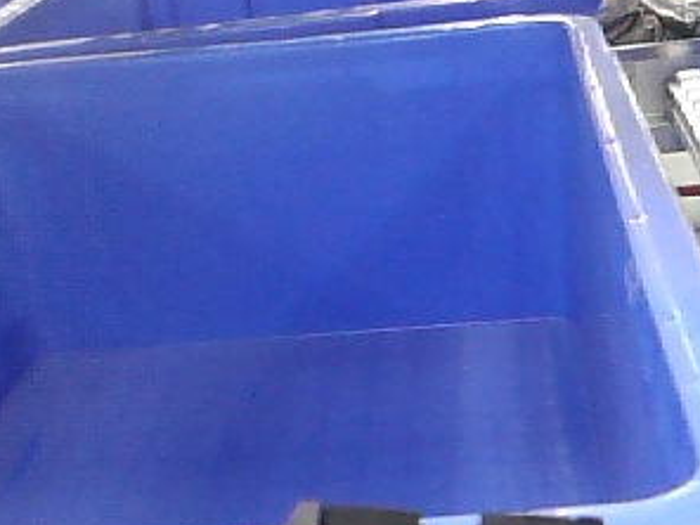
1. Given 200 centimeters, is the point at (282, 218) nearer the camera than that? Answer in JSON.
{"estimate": true}
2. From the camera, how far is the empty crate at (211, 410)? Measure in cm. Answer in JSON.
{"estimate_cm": 58.0}
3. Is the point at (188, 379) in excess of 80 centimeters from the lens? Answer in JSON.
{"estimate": false}
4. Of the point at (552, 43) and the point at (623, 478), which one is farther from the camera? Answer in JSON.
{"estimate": "point at (552, 43)"}
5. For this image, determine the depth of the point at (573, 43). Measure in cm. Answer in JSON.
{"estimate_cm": 51.4}
